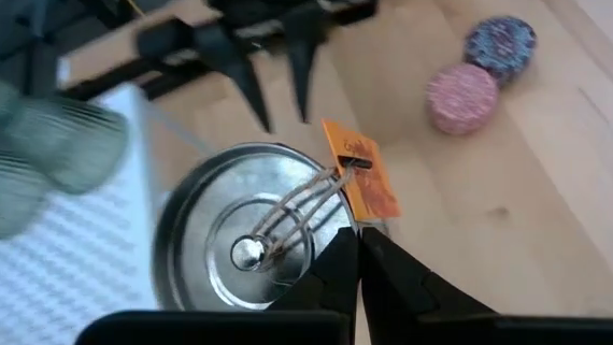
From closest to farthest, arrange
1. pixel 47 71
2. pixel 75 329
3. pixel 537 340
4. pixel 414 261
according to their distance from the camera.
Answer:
pixel 537 340 → pixel 414 261 → pixel 75 329 → pixel 47 71

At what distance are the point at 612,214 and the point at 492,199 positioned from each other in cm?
9.3

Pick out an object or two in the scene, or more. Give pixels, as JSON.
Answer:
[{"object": "silver metal tin", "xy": [245, 243]}, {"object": "orange tag", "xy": [360, 178]}]

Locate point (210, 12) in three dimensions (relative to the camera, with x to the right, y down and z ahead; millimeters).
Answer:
(-144, -242, 538)

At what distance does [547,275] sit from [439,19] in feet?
0.994

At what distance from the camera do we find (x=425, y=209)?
0.328 metres

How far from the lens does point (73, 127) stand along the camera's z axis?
235 mm

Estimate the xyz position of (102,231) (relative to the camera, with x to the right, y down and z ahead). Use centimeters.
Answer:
(-13.5, 3.9, 23.5)

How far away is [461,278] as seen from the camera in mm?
294

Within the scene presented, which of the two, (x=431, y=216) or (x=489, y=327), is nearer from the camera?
(x=489, y=327)

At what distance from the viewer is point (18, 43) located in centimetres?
237.7

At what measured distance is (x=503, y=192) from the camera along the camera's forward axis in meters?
0.311

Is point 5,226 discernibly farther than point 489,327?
Yes

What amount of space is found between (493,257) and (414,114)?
0.164 m

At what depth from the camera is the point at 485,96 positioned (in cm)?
31.2

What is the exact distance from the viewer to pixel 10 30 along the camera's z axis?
243.8 centimetres

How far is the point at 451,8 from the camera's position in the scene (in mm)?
412

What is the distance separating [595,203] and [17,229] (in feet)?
1.497
